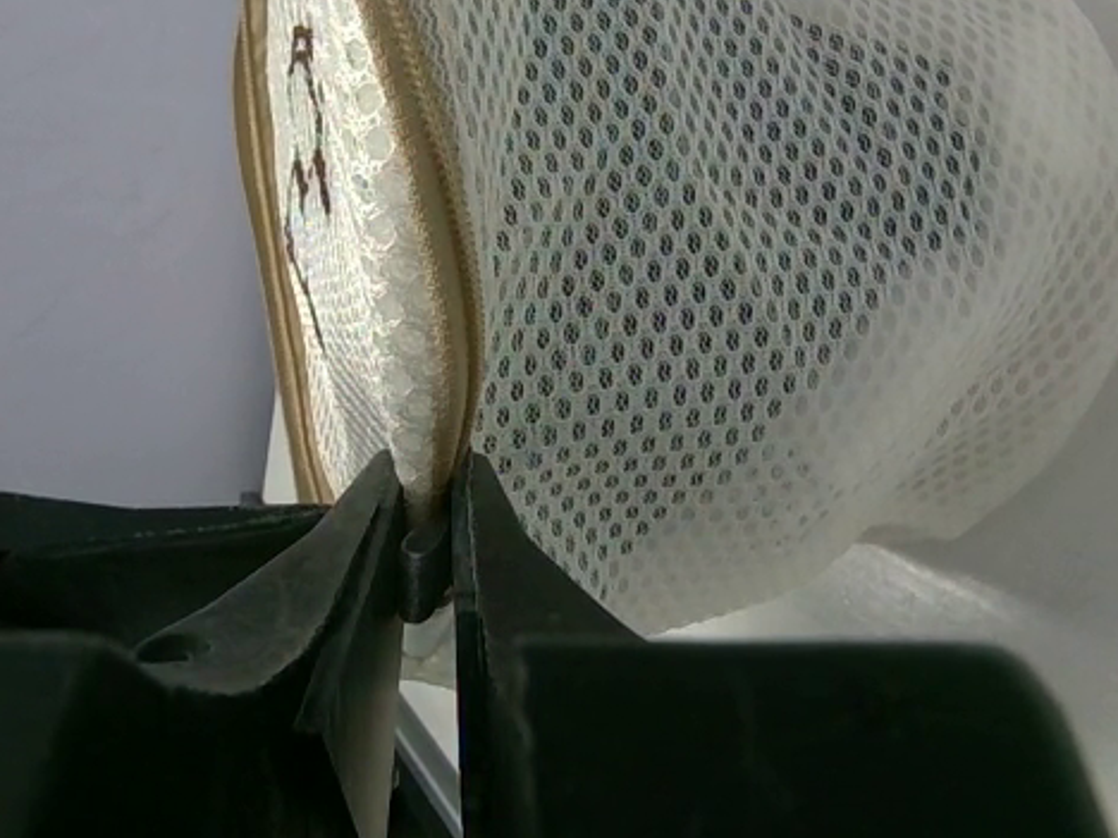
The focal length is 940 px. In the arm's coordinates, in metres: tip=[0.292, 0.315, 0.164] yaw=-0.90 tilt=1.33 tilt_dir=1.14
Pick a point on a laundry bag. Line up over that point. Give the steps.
Laundry bag: at (758, 218)
Spot straight below the gripper: (925, 483)
Offset right in the image: about 0.027 m, ignoring height (the point only appears left of the landing spot because of the viewpoint)
Offset up in the image: about 0.041 m
Image right, in the arm's axes = (cos(yaw), sin(yaw)) = (cos(-0.90), sin(-0.90)) = (0.622, -0.783)
Image up, in the arm's axes = (-sin(yaw), cos(yaw)) = (0.783, 0.622)
Move = offset right * image right + offset up * image up = 0.027 * (0.622, -0.783) + 0.041 * (0.783, 0.622) = (0.049, 0.004) m
Target = tip + move = (0.292, 0.315) + (0.049, 0.004) = (0.341, 0.319) m
Distance to move = sqrt(0.049^2 + 0.004^2) = 0.049 m
Already lined up (within 0.02 m)? 0.049 >= 0.02, so no
